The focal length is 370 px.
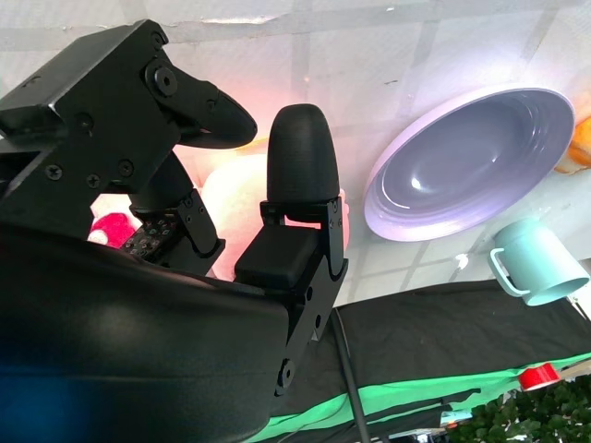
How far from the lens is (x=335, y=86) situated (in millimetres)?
255

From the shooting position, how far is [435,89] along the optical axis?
278mm

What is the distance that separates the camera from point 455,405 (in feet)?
4.076

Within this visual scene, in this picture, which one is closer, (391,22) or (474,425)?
(391,22)

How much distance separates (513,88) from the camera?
27.0 cm

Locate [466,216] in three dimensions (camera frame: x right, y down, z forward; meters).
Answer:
(0.188, -0.009, 0.403)

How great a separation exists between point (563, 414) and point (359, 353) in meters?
3.785

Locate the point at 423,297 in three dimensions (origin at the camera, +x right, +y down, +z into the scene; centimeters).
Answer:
(32.6, 19.2, 94.7)

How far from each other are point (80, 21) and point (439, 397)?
116.5 centimetres

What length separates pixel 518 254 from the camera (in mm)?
467

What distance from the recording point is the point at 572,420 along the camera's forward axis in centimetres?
337.6

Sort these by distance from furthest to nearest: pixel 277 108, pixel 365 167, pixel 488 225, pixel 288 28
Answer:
pixel 488 225 > pixel 365 167 > pixel 277 108 > pixel 288 28

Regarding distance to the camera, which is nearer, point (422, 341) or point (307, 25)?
point (307, 25)

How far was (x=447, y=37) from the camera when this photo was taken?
245 millimetres

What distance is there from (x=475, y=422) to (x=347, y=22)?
14.351 ft

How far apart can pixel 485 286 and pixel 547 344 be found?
0.202 meters

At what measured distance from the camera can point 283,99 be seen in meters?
0.253

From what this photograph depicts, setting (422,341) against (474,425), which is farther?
(474,425)

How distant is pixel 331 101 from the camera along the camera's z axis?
0.265 meters

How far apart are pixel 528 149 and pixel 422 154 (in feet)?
0.345

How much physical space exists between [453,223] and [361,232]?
0.103m

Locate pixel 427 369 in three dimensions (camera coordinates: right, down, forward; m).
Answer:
(0.305, 0.344, 0.855)

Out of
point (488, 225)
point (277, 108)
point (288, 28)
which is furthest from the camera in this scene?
point (488, 225)
